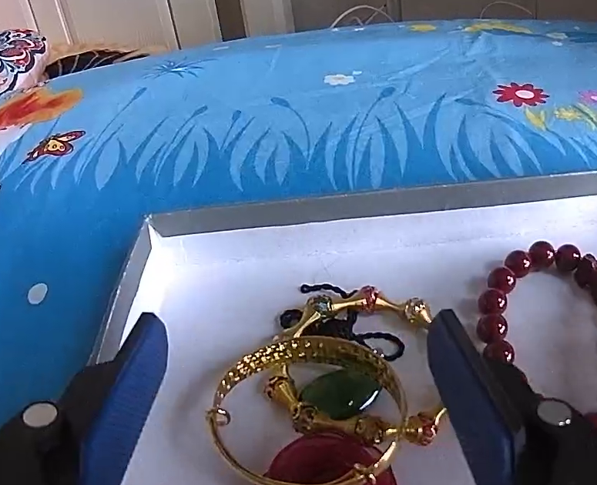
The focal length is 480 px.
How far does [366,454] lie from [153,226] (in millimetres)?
127

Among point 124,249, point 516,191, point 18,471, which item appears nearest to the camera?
point 18,471

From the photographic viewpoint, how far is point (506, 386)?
82 millimetres

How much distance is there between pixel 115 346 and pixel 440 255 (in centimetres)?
13.0

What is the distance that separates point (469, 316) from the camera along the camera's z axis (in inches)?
6.74

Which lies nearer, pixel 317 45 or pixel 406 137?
pixel 406 137

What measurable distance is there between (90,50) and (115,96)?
1.671 feet

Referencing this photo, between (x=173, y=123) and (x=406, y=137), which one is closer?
(x=406, y=137)

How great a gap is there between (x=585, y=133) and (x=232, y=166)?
21.5 cm

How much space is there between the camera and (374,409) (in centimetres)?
15.1

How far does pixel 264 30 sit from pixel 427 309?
0.637m

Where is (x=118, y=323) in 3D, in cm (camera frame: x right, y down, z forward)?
(-6.5, 3.0, 16.2)

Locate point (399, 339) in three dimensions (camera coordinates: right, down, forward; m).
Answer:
(0.037, 0.036, 0.170)

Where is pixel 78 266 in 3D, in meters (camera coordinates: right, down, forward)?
(-0.112, 0.014, 0.225)

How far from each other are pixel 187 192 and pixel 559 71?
28.1 cm

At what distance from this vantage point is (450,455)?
13.8 cm

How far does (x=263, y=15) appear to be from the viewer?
673 millimetres

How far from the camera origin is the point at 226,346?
0.580ft

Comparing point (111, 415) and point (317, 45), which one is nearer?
point (111, 415)

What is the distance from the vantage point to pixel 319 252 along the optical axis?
0.196 metres

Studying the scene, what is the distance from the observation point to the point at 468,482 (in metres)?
0.131

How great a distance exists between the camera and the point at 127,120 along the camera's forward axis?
1.032ft

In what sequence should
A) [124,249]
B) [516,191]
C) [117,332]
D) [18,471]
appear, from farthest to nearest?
[124,249]
[516,191]
[117,332]
[18,471]
